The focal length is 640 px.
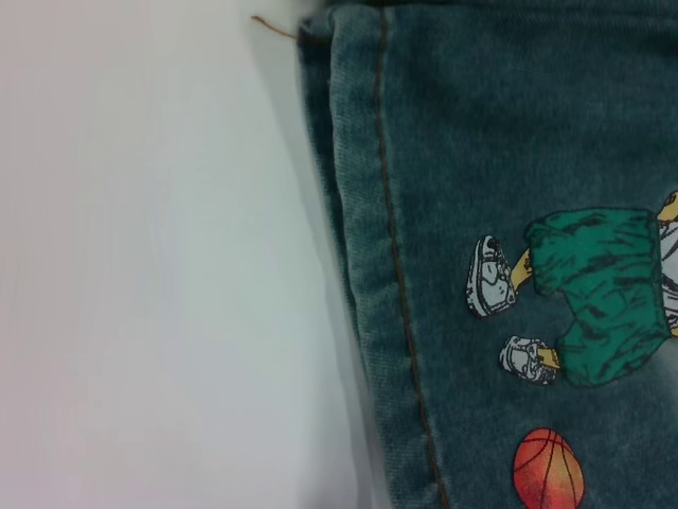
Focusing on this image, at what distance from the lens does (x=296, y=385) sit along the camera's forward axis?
0.587 ft

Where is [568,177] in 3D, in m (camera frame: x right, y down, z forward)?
(0.080, -0.027, 0.220)

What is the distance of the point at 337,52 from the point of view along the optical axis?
6.85 inches

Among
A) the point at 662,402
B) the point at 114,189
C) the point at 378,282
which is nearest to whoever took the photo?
the point at 114,189

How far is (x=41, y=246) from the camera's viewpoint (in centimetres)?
15.5

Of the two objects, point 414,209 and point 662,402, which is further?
point 662,402

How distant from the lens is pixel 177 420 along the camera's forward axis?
16.6cm

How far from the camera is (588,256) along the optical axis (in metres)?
0.223

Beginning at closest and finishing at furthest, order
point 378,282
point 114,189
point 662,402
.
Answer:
point 114,189 → point 378,282 → point 662,402

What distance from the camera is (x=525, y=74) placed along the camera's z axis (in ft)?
0.678

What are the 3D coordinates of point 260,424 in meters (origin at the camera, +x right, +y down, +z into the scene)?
(-0.019, 0.045, 0.174)

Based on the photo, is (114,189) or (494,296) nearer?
(114,189)

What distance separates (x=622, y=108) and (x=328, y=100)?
0.107 metres

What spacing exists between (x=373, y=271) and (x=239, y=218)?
0.138ft

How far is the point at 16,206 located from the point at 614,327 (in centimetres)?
19.1

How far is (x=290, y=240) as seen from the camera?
0.590 ft

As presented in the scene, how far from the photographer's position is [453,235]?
19.9 centimetres

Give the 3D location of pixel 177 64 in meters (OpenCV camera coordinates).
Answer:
(-0.040, -0.051, 0.169)

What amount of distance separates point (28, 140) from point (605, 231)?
0.601 feet

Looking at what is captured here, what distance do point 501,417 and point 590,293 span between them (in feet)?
0.184

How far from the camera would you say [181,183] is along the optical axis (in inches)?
6.63

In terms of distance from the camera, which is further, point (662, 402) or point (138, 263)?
point (662, 402)

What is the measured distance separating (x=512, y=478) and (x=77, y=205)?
149mm
